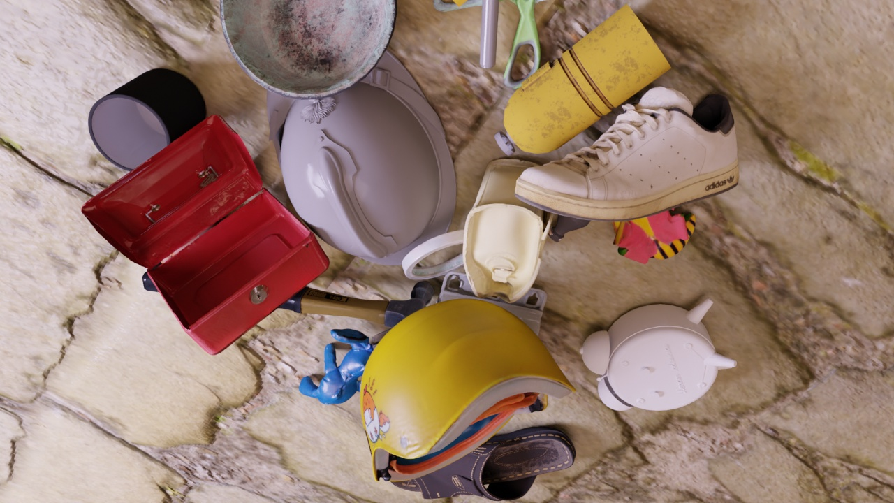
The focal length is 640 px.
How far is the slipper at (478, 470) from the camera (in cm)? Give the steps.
Opposite edges: (425, 498), (564, 433)
Physical size across the view ≈ 21.1 cm
Size in the image = √((564 − 425)² + (498 − 433)²) = 153 px
Depth = focal length × physical size ÷ size in the image = 640 × 21.1 ÷ 153 = 88.3 cm
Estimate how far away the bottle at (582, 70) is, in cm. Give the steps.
Opposite edges: (499, 147), (650, 35)
Physical size across the view ≈ 17.5 cm
Size in the image = √((650 − 499)² + (147 − 35)²) = 188 px
Depth = focal length × physical size ÷ size in the image = 640 × 17.5 ÷ 188 = 59.6 cm
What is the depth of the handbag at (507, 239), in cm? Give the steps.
Opposite edges: (524, 160), (484, 297)
Physical size across the view ≈ 14.6 cm
Size in the image = √((524 − 484)² + (297 − 160)²) = 143 px
Depth = focal length × physical size ÷ size in the image = 640 × 14.6 ÷ 143 = 65.3 cm
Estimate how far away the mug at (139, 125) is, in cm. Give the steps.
Opposite edges: (97, 147), (192, 82)
Physical size across the view ≈ 11.6 cm
Size in the image = √((192 − 97)² + (147 − 82)²) = 115 px
Depth = focal length × physical size ÷ size in the image = 640 × 11.6 ÷ 115 = 64.6 cm
